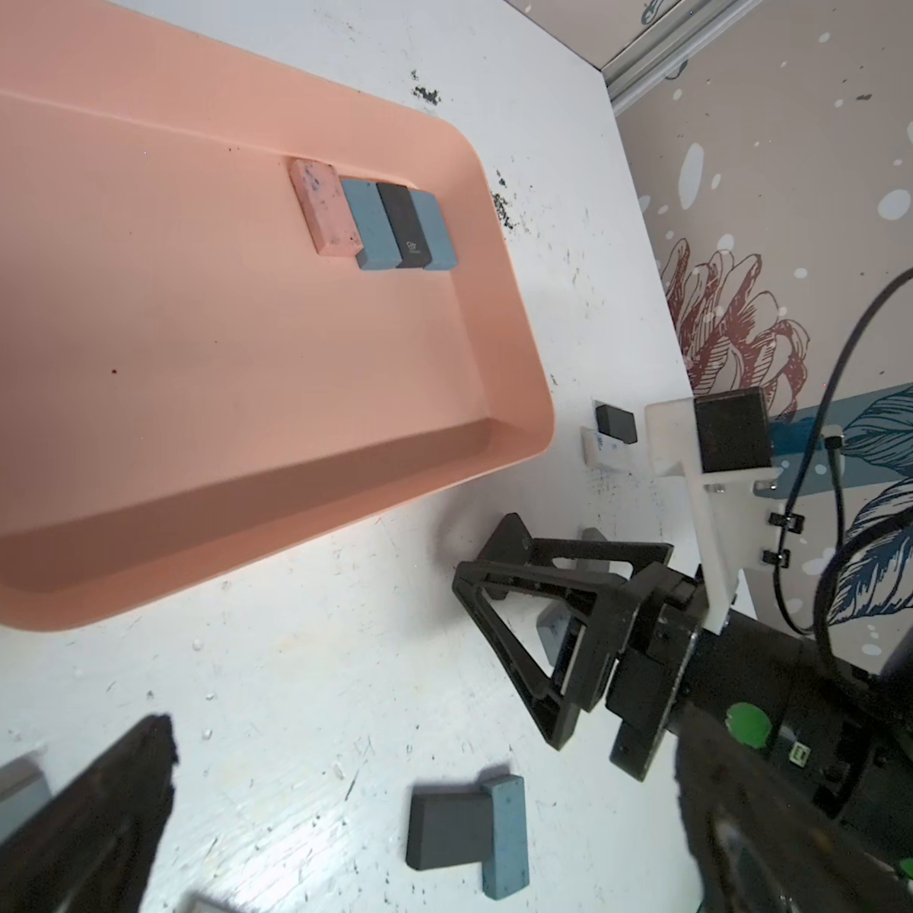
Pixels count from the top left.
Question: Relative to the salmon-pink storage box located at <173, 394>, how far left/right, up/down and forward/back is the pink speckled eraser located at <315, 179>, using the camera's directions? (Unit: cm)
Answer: right 4.3 centimetres, up 10.7 centimetres, forward 5.9 centimetres

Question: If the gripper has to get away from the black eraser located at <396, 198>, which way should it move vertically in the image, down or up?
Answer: down

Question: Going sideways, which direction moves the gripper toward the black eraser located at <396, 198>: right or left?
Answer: left

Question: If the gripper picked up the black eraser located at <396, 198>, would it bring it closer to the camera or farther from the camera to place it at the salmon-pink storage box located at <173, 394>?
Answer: closer

